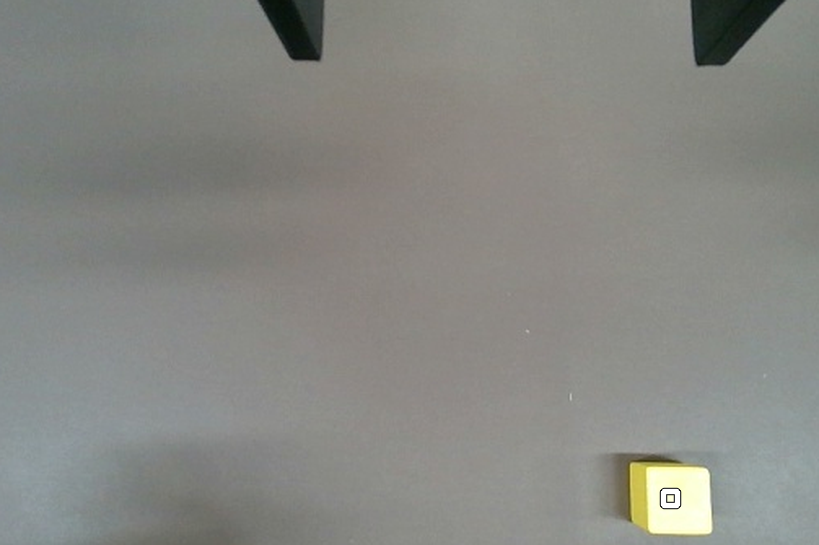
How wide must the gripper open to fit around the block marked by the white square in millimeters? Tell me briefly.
The estimated width of the block marked by the white square is 63 millimetres.
